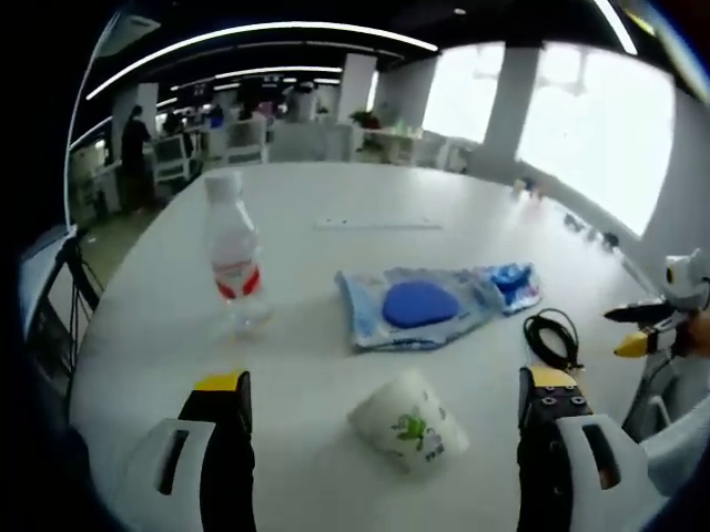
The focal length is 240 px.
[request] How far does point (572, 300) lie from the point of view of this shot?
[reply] It's roughly 39.0 cm from the lens.
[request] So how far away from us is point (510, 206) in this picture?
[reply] 85.2 cm.
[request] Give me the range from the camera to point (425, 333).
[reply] Point (425, 333) sits about 27.7 cm away.
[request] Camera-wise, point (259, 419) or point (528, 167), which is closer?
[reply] Point (259, 419), it seems.
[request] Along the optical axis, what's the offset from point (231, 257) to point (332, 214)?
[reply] It's 33.3 cm deeper.
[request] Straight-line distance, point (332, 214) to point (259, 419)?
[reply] Around 42.8 cm.
